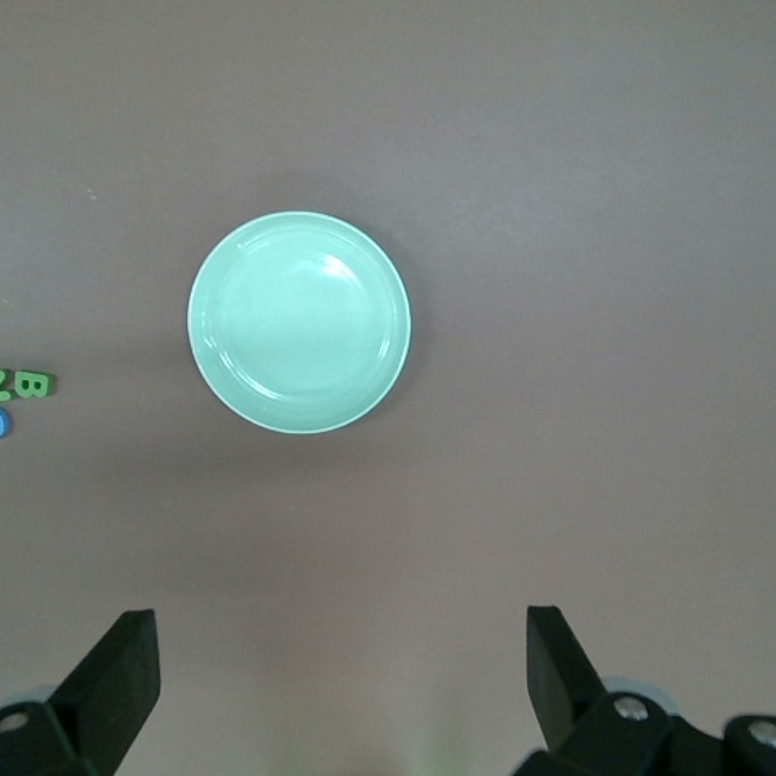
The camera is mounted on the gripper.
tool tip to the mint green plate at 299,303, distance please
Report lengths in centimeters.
44.0 cm

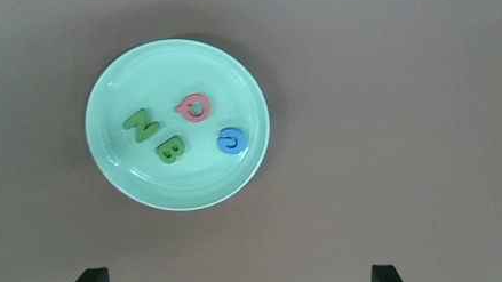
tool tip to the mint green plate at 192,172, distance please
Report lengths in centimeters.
36.9 cm

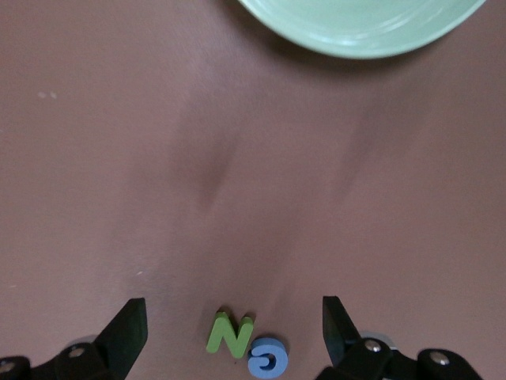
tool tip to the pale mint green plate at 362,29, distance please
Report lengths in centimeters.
17.9 cm

